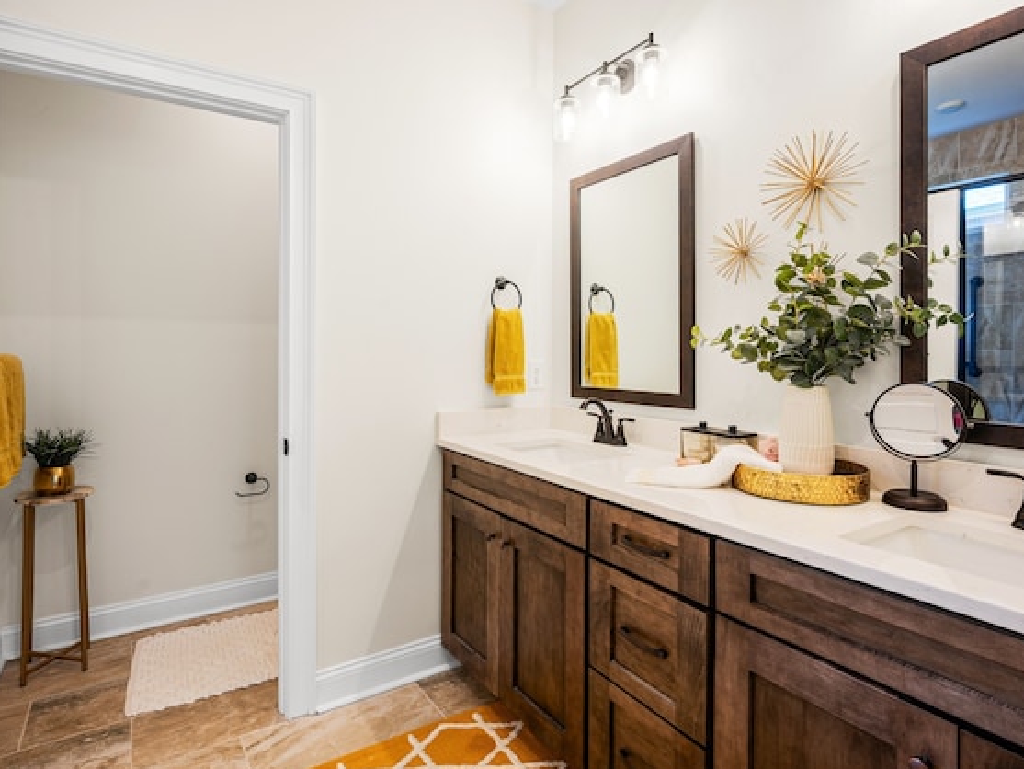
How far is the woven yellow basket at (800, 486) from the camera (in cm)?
140.1
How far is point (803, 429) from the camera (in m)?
1.493
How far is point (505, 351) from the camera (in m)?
2.400
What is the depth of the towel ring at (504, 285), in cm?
244.7
